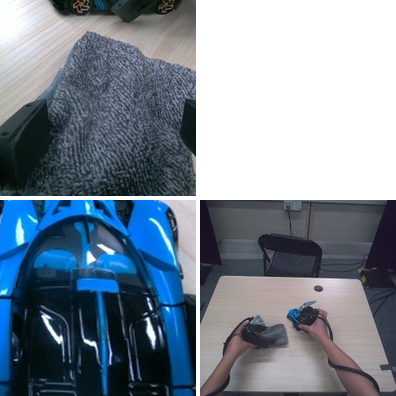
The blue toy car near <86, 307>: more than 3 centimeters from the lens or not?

Yes

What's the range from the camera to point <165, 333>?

Around 8.0 centimeters

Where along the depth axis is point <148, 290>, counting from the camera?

Around 8.1 centimeters

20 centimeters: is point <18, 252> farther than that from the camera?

No

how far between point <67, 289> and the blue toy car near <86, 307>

Around 0.7 centimeters

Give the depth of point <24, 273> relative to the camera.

Around 7.5 centimeters

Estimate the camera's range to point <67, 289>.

Around 7.5 centimeters

